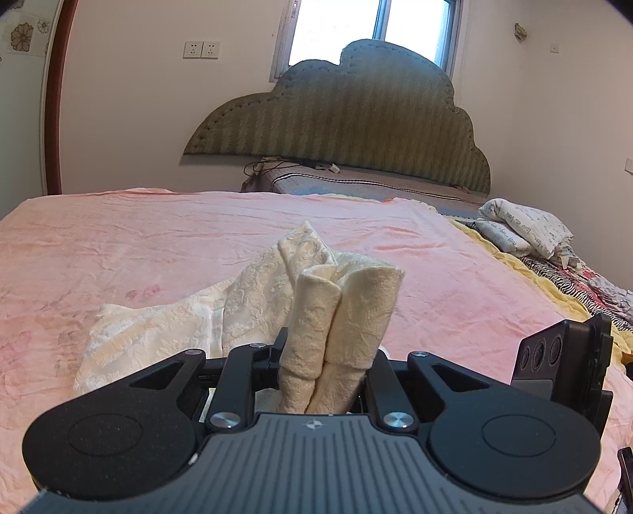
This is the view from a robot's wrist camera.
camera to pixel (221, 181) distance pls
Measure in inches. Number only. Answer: 55.3
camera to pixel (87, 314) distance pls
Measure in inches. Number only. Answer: 10.8
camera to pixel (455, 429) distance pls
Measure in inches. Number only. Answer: 2.1
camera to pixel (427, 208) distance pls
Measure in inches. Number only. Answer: 35.6
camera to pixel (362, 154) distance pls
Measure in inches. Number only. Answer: 60.8
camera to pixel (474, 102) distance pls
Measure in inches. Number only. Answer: 63.8
